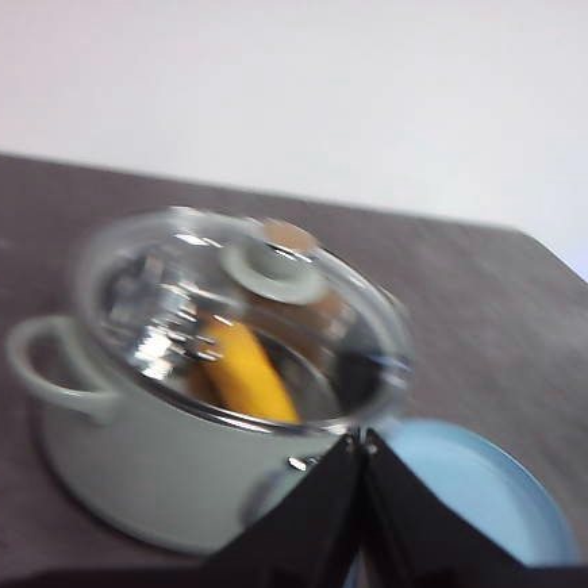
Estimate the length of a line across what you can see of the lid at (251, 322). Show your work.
Actual span ≈ 23.6 cm
Endpoints: (75, 298), (408, 345)
Span in the image = √((408 − 75)² + (345 − 298)²) = 336 px
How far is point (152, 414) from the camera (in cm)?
33.0
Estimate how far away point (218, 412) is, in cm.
32.8
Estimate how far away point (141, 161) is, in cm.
84.0
